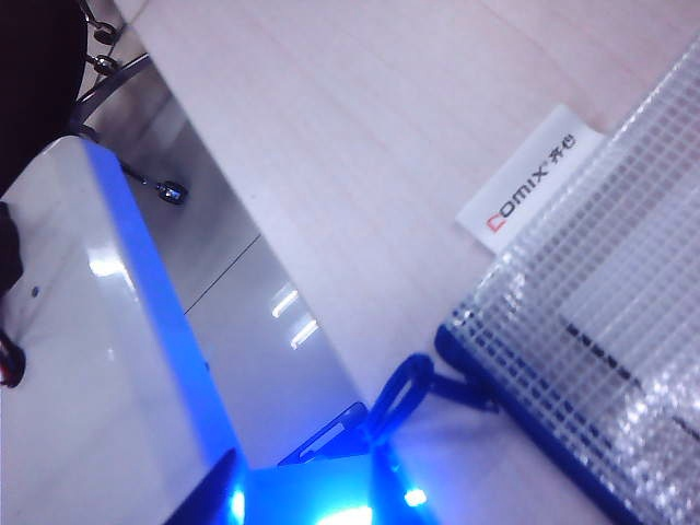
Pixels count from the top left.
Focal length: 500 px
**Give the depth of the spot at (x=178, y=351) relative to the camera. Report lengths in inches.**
About 8.6in.

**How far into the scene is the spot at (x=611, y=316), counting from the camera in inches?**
About 4.7in.

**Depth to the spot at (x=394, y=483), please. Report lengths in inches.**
About 3.3in.

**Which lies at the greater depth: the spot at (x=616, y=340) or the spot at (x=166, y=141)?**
The spot at (x=166, y=141).

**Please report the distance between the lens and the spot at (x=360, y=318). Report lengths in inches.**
About 6.2in.

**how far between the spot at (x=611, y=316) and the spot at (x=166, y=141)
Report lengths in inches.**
About 62.8in.

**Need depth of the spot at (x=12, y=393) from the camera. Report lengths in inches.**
About 10.0in.

